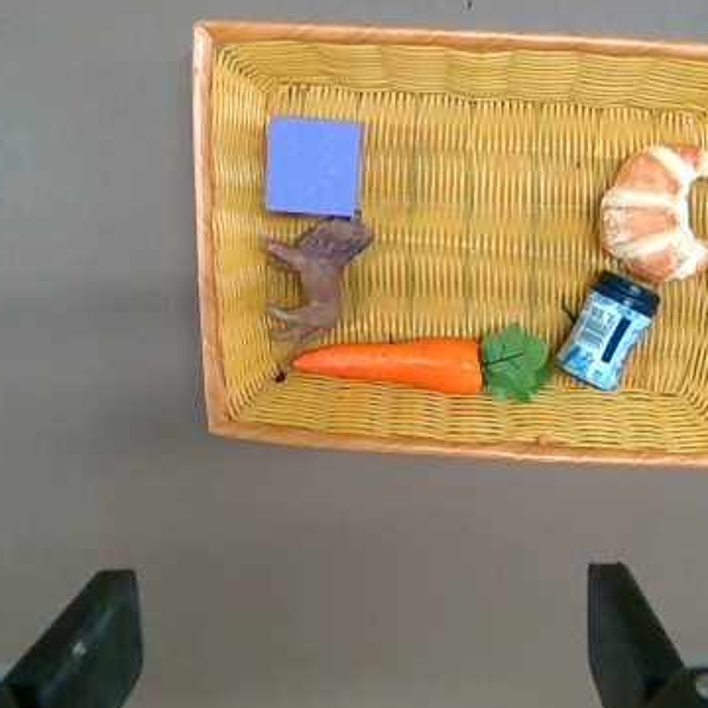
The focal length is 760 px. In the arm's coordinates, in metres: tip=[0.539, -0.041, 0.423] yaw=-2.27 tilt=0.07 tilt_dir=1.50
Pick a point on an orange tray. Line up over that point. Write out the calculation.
Orange tray: pixel (203, 219)
Going straight down, the gripper lands at: (427, 293)
Offset right in the image: about -0.147 m
Offset up in the image: about 0.061 m
Image right, in the arm's axes = (cos(yaw), sin(yaw)) = (cos(-2.27), sin(-2.27)) = (-0.644, -0.765)
Image up, in the arm's axes = (-sin(yaw), cos(yaw)) = (0.765, -0.644)
Move = offset right * image right + offset up * image up = -0.147 * (-0.644, -0.765) + 0.061 * (0.765, -0.644) = (0.141, 0.073) m
Target = tip + move = (0.539, -0.041) + (0.141, 0.073) = (0.680, 0.032) m
Length of the move = sqrt(0.141^2 + 0.073^2) = 0.159 m
Lined up already (within 0.02 m)? 0.159 >= 0.02, so no
